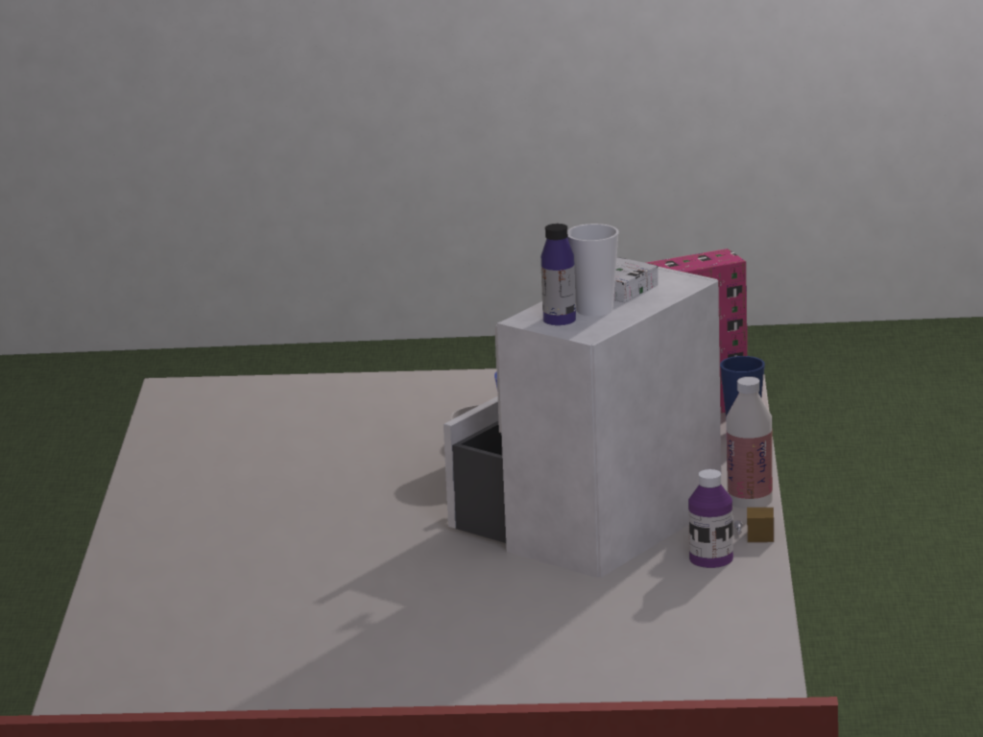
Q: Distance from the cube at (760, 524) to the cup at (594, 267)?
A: 0.43 meters
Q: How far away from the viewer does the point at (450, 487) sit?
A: 4.56 meters
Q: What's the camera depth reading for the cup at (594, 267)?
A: 4.38 meters
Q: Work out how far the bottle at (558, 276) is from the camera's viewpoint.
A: 4.36 meters
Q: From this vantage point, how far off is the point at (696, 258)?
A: 4.90 meters
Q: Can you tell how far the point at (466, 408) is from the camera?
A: 4.80 meters
